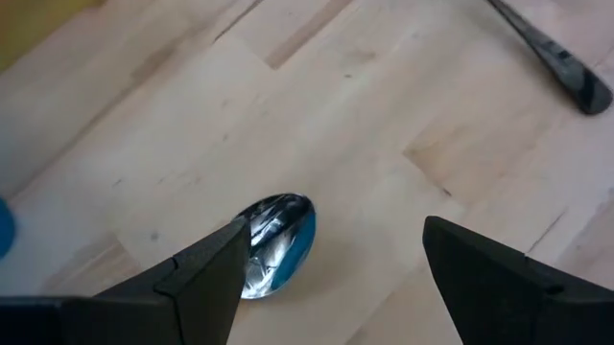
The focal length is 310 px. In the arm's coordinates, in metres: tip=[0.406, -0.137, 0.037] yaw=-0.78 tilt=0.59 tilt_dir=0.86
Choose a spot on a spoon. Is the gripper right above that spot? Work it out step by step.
Spoon: pixel (280, 216)
Going straight down, the gripper lands at: (334, 237)
Gap right in the picture ≈ -0.025 m
Gap up in the picture ≈ 0.008 m
Picture right, in the arm's axes = (cos(yaw), sin(yaw)) = (cos(-0.78), sin(-0.78)) = (0.711, -0.703)
Picture up, in the arm's axes = (-sin(yaw), cos(yaw)) = (0.703, 0.711)
Move = gap right * picture right + gap up * picture up = -0.025 * (0.711, -0.703) + 0.008 * (0.703, 0.711) = (-0.012, 0.023) m
New position = tip + move = (0.406, -0.137) + (-0.012, 0.023) = (0.394, -0.114) m
Length of the move = sqrt((-0.012)^2 + 0.023^2) = 0.026 m
Lined up (within 0.02 m)? 0.026 >= 0.02, so no
